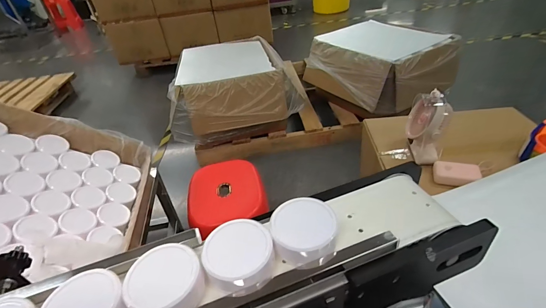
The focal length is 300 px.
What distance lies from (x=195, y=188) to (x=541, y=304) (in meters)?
0.884

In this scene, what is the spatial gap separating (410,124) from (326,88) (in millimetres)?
746

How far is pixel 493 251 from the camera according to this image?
1.818 feet

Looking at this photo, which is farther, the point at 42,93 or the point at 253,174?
the point at 42,93

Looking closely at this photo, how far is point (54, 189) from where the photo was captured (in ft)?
2.408

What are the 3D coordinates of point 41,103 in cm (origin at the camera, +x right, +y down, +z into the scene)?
(-166.0, -36.4, 212.3)

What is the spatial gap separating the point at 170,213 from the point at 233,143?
51.4 centimetres

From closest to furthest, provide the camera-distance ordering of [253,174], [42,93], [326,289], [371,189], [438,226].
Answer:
[326,289], [438,226], [371,189], [253,174], [42,93]

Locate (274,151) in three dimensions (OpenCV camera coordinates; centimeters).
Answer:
(0.8, -1.1, 147.4)

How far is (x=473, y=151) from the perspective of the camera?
98.3cm

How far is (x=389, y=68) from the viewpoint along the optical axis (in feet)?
4.121

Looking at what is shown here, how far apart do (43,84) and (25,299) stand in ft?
8.688

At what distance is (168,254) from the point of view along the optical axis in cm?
32.2

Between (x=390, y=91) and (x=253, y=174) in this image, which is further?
(x=390, y=91)

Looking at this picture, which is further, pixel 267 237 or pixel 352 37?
pixel 352 37

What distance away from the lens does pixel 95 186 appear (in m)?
0.795

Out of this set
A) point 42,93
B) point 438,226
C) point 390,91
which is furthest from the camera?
point 42,93

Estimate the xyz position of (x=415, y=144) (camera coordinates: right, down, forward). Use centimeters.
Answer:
(44.0, -2.8, 91.8)

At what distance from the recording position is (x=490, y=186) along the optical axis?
619mm

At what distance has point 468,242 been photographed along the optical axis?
34.7cm

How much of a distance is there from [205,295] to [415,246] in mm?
241

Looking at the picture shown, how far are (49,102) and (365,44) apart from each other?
7.649 feet

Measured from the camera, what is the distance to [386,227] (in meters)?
0.360
